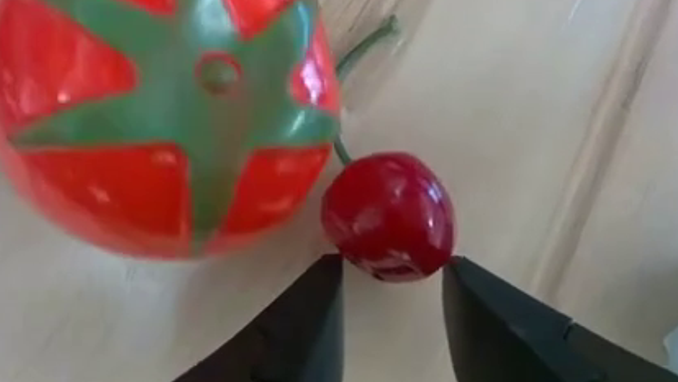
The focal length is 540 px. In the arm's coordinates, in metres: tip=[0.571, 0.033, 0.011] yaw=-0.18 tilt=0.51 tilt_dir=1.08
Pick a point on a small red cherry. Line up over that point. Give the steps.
Small red cherry: pixel (390, 215)
Going straight down, the gripper lands at: (408, 277)
Gap right in the image ≈ -0.005 m
Gap up in the image ≈ 0.012 m
Image right, in the arm's axes = (cos(yaw), sin(yaw)) = (cos(-0.18), sin(-0.18)) = (0.984, -0.179)
Image up, in the arm's axes = (-sin(yaw), cos(yaw)) = (0.179, 0.984)
Move = gap right * image right + gap up * image up = -0.005 * (0.984, -0.179) + 0.012 * (0.179, 0.984) = (-0.003, 0.013) m
New position = tip + move = (0.571, 0.033) + (-0.003, 0.013) = (0.568, 0.046) m
Length of the move = sqrt((-0.003)^2 + 0.013^2) = 0.013 m
Lined up already (within 0.02 m)? 0.013 < 0.02, so yes
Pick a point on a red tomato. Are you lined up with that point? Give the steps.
Red tomato: pixel (154, 77)
Going straight down, the gripper lands at: (408, 277)
Gap right in the image ≈ -0.045 m
Gap up in the image ≈ 0.029 m
Image right, in the arm's axes = (cos(yaw), sin(yaw)) = (cos(-0.18), sin(-0.18)) = (0.984, -0.179)
Image up, in the arm's axes = (-sin(yaw), cos(yaw)) = (0.179, 0.984)
Move = gap right * image right + gap up * image up = -0.045 * (0.984, -0.179) + 0.029 * (0.179, 0.984) = (-0.039, 0.037) m
New position = tip + move = (0.571, 0.033) + (-0.039, 0.037) = (0.532, 0.070) m
Length of the move = sqrt((-0.039)^2 + 0.037^2) = 0.054 m
Lined up (within 0.02 m)? 0.054 >= 0.02, so no
